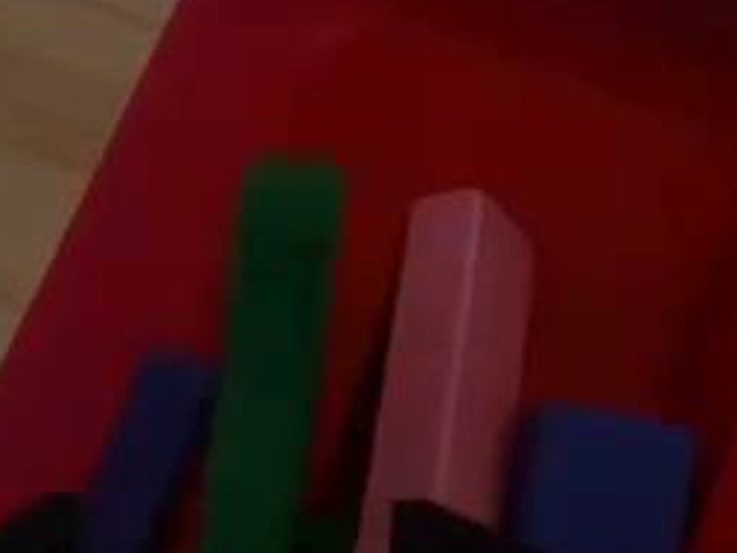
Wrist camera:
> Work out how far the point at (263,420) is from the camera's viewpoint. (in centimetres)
about 14.4 cm
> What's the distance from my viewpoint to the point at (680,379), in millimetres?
about 190 mm
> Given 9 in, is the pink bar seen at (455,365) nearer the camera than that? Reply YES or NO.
YES
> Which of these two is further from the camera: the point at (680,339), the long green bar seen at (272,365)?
the point at (680,339)
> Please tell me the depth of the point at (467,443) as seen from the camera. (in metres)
about 0.160 m
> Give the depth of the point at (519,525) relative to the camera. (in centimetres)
about 15.8 cm
